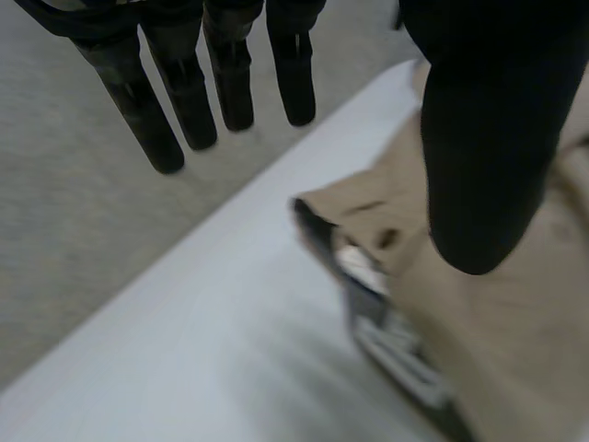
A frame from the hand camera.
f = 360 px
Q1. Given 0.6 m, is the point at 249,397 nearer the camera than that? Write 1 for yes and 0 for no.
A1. 1

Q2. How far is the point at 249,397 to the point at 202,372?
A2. 0.076 m

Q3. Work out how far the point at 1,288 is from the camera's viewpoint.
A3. 0.568 m

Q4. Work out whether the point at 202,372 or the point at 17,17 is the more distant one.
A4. the point at 17,17

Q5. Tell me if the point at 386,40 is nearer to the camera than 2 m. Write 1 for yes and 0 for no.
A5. 1

